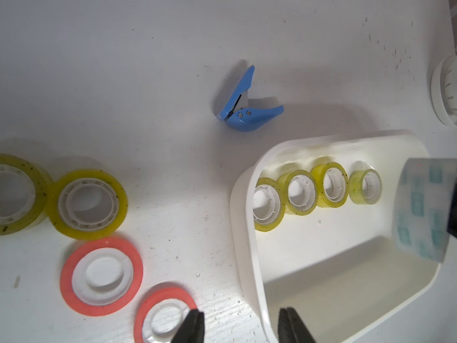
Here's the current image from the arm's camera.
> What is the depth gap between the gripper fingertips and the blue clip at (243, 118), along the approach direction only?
0.148 m forward.
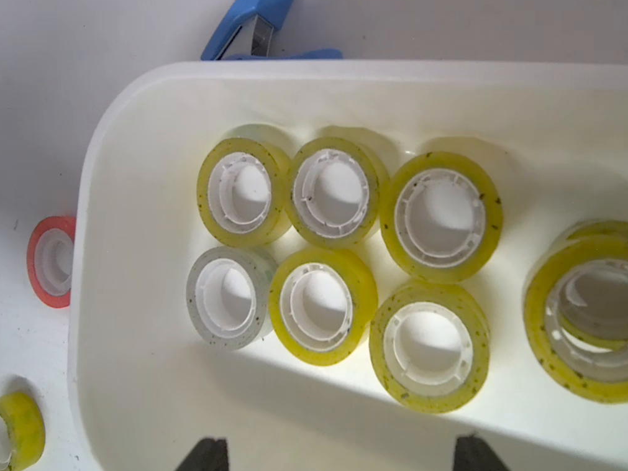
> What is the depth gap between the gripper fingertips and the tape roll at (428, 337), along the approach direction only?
0.083 m forward.
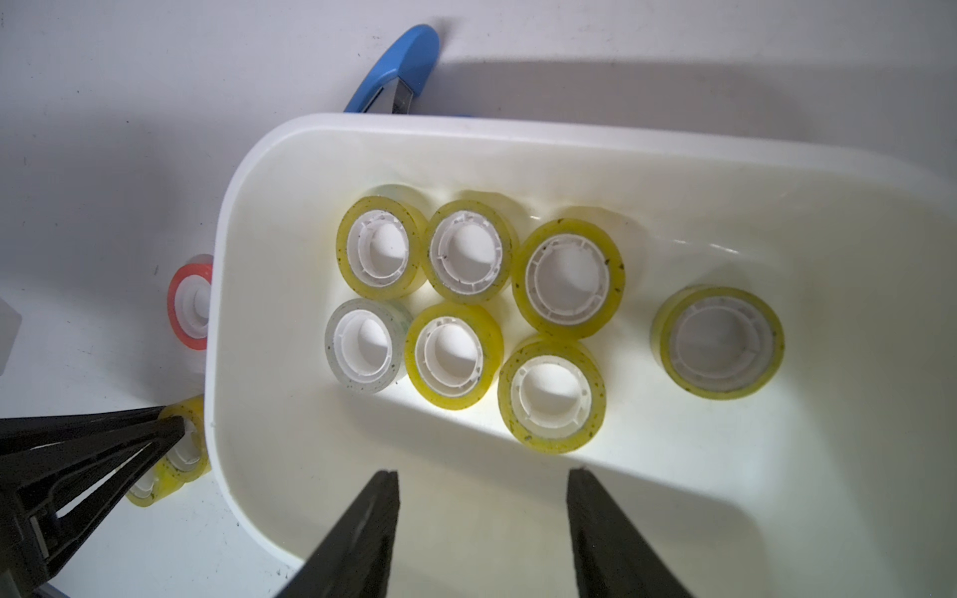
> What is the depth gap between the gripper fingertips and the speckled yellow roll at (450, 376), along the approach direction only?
0.077 m forward.
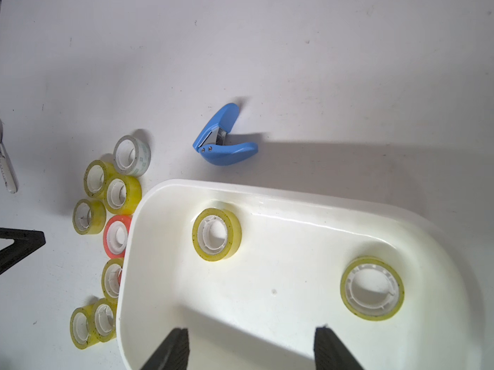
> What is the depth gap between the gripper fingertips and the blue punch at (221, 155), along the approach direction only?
0.168 m forward.
